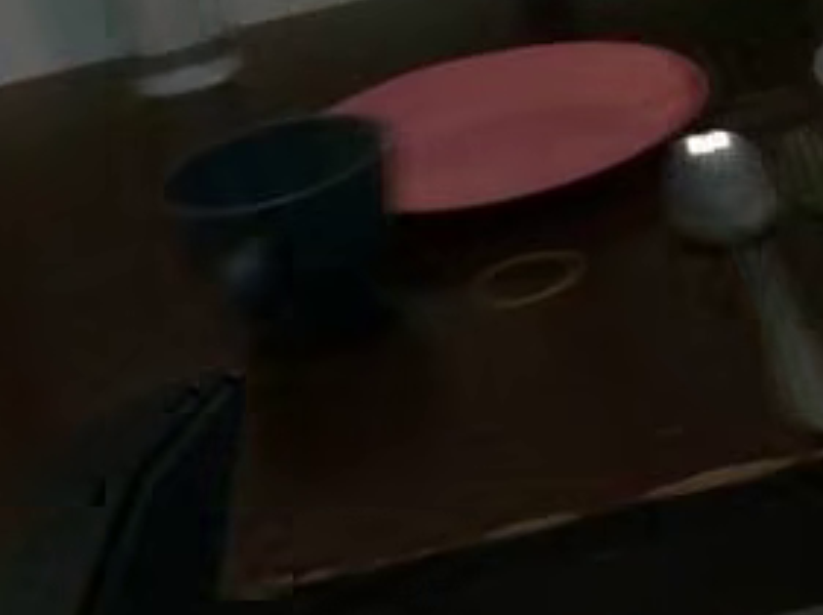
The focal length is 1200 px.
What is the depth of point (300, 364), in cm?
43.0
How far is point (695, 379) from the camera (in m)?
0.37
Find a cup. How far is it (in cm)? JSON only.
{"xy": [282, 212], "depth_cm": 40.6}
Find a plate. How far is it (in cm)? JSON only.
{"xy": [569, 133], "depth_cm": 58.3}
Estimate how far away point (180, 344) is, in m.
0.47
